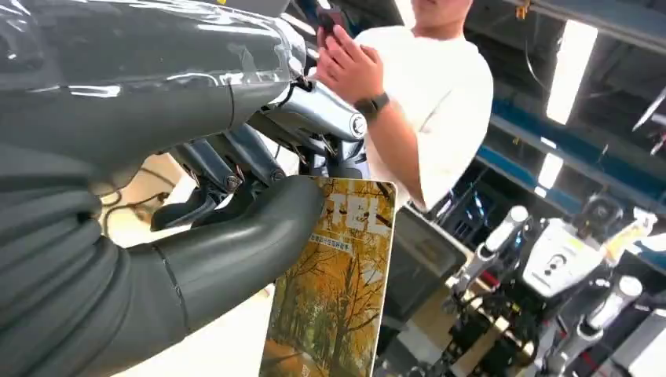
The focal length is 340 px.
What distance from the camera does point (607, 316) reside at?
170.8 centimetres
